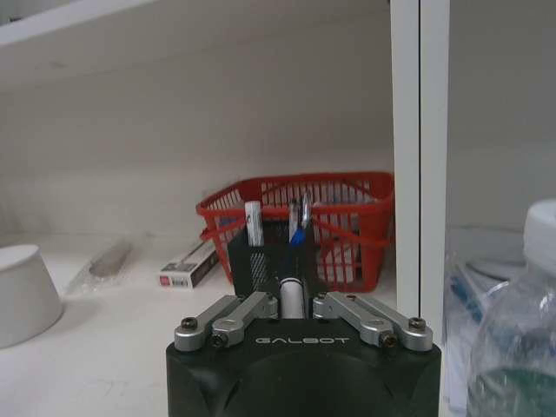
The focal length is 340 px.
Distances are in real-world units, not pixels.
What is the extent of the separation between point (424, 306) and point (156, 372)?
25.7 centimetres

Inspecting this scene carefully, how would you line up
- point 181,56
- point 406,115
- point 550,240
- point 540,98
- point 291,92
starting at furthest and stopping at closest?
1. point 181,56
2. point 291,92
3. point 540,98
4. point 406,115
5. point 550,240

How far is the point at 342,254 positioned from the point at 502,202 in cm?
25.7

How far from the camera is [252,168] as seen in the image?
57.7cm

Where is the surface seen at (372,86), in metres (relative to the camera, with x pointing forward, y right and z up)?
(0.470, 0.137, 0.173)

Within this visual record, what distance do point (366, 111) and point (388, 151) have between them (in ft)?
0.22

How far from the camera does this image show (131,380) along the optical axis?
31.8 centimetres

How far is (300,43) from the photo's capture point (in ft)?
1.59

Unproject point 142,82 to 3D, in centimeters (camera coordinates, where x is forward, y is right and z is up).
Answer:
(60.1, -23.5, 22.9)

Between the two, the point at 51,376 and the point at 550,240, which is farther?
the point at 51,376

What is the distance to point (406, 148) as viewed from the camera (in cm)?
26.0

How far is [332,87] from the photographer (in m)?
0.49

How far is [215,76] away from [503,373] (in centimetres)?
53.5

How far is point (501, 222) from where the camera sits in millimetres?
473

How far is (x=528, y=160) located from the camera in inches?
17.19

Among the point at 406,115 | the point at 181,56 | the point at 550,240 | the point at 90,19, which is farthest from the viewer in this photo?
the point at 181,56

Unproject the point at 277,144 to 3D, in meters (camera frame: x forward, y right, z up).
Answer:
(0.547, 0.006, 0.107)

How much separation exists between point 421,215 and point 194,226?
0.48 m

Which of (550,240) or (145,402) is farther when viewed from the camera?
(145,402)

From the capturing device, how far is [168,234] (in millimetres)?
693

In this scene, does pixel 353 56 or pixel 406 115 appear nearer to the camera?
pixel 406 115

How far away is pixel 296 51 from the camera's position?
49.2 centimetres

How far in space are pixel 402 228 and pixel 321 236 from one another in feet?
0.38
